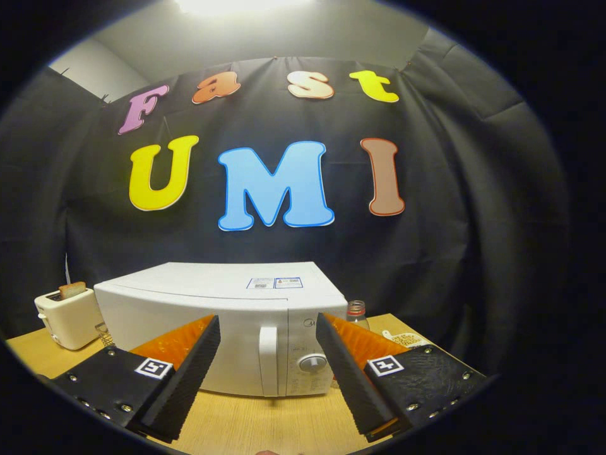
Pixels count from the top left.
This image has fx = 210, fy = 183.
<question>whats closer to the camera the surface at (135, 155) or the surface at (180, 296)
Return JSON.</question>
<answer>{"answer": "surface at (180, 296)"}</answer>
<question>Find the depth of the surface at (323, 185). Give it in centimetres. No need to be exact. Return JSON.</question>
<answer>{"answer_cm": 62}</answer>
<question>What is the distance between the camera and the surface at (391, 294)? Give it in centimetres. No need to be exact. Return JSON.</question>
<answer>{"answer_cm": 61}</answer>
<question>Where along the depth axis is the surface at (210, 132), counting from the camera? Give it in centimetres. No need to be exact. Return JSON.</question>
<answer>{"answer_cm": 63}</answer>
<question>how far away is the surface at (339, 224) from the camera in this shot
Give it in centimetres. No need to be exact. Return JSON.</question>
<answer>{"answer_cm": 62}</answer>
